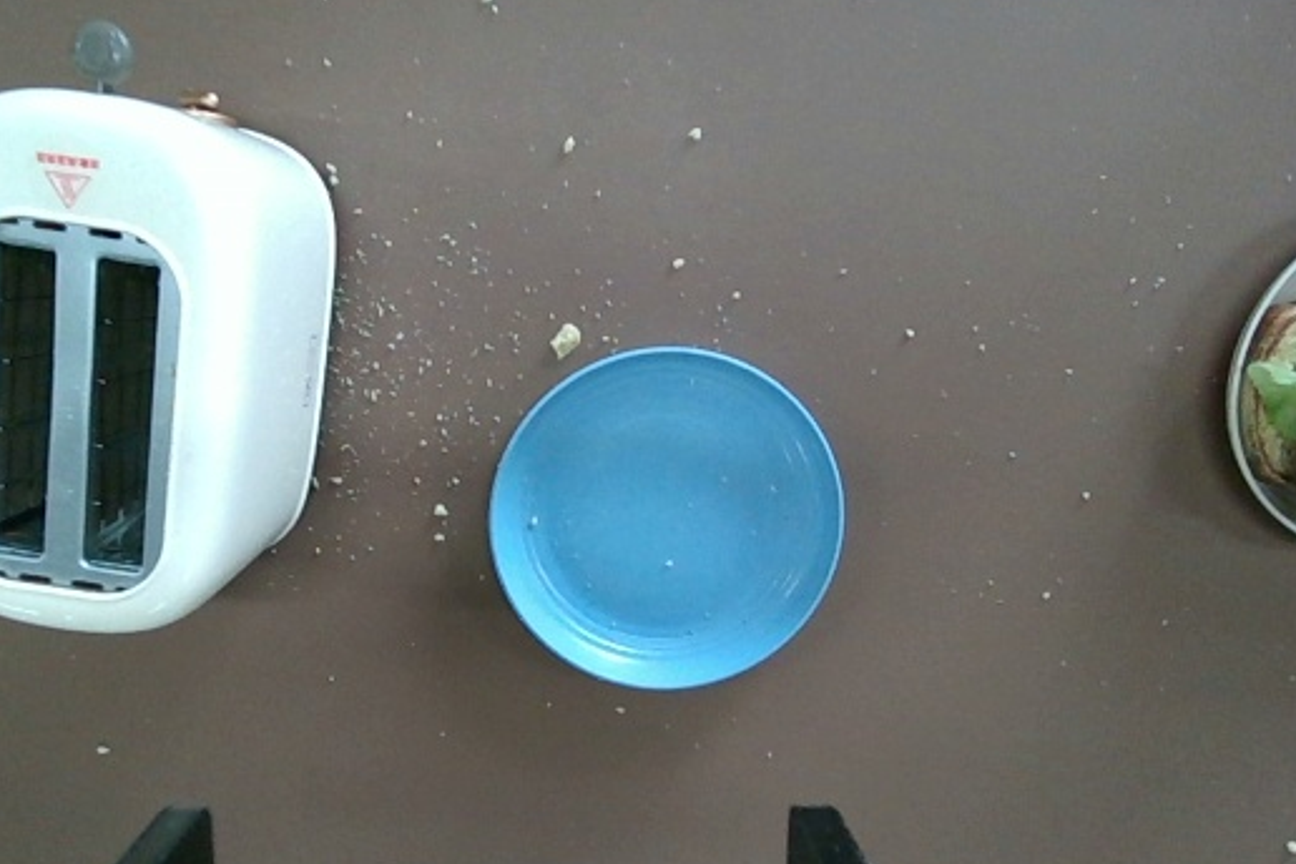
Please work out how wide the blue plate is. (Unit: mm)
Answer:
196
